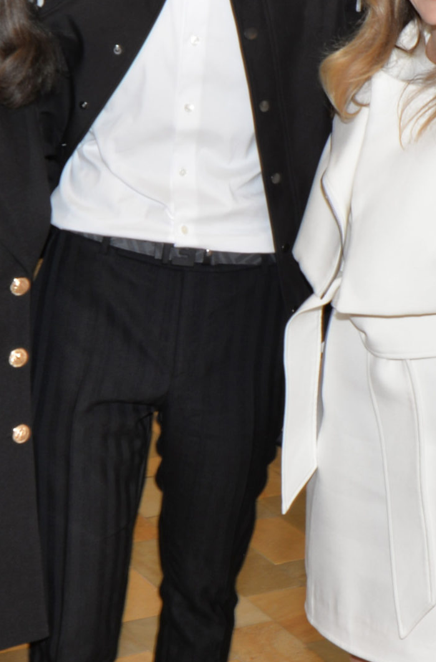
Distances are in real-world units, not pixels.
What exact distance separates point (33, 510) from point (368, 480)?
0.51m

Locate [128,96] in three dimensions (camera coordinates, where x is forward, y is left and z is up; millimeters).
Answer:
(2258, 138, 362)

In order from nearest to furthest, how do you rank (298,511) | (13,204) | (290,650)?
1. (13,204)
2. (290,650)
3. (298,511)

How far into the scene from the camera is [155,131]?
2.26 m

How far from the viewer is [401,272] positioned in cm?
211

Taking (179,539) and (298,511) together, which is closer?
(179,539)

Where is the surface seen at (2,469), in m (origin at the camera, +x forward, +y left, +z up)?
(2.11, 0.31, -0.20)

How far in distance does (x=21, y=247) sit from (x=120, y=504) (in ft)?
1.53

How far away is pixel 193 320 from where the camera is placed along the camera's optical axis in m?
2.28

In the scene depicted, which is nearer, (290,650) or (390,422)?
(390,422)

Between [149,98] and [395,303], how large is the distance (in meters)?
0.50

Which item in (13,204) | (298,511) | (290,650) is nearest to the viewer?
(13,204)

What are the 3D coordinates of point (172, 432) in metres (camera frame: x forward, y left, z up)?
(2.35, 0.07, -0.17)

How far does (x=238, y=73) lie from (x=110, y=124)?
21cm

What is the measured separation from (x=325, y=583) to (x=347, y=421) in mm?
285

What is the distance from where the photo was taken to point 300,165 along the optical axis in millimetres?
2303

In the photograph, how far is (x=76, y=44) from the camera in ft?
7.37

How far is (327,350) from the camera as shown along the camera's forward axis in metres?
2.27

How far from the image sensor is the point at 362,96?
7.10ft

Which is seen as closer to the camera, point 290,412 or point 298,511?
point 290,412

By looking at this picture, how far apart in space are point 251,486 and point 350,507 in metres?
0.25

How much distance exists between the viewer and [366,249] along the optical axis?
2.14 metres

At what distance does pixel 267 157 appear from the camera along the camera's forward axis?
7.39 ft
